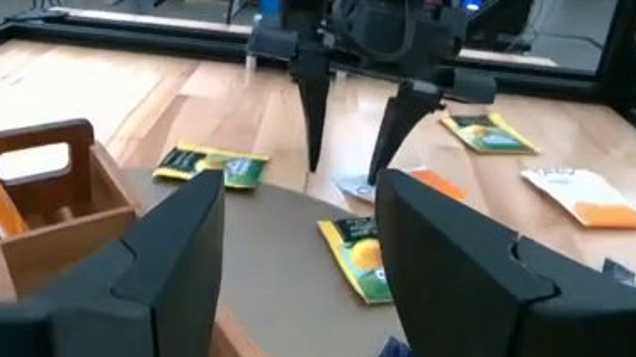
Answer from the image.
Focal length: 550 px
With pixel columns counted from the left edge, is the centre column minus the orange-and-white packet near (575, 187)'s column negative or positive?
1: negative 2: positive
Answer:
1
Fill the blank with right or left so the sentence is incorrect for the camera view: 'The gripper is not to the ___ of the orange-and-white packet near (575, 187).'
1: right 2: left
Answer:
2
